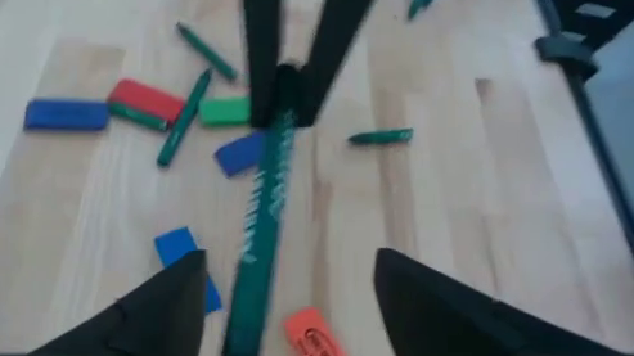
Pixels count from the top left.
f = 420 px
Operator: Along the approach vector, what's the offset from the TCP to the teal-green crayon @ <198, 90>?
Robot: 20 centimeters
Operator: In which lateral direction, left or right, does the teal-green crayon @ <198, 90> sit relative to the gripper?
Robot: left
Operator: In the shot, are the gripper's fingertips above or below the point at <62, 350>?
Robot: above
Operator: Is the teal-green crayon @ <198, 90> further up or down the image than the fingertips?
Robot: up
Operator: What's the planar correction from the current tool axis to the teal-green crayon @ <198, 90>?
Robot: 5 centimeters left; 3 centimeters up
